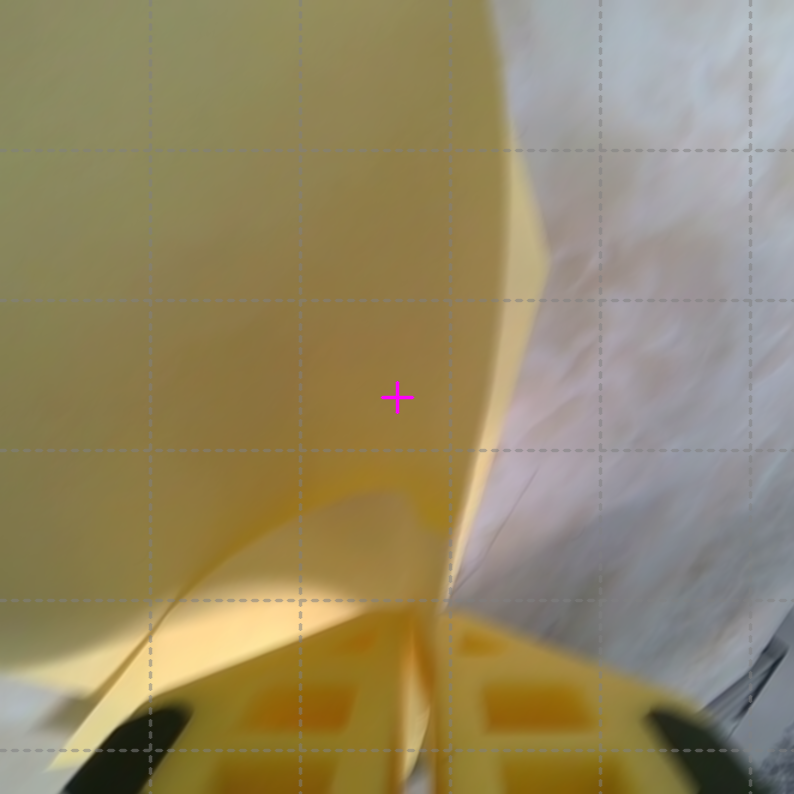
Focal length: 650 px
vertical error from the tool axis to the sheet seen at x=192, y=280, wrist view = 2.1 inches up
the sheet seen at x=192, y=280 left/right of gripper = left
